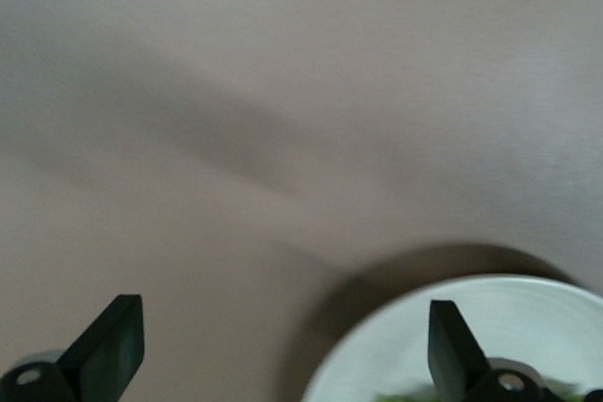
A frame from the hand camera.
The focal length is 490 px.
Query: Distance from the jaw tips to the round beige-white plate @ (548, 324) along the approach axis? Use m.
Result: 0.079 m.
Query: In the eye-in-hand camera, how far vertically is the round beige-white plate @ (548, 324) from the gripper's approach line? Use m.
Result: Down by 0.040 m.
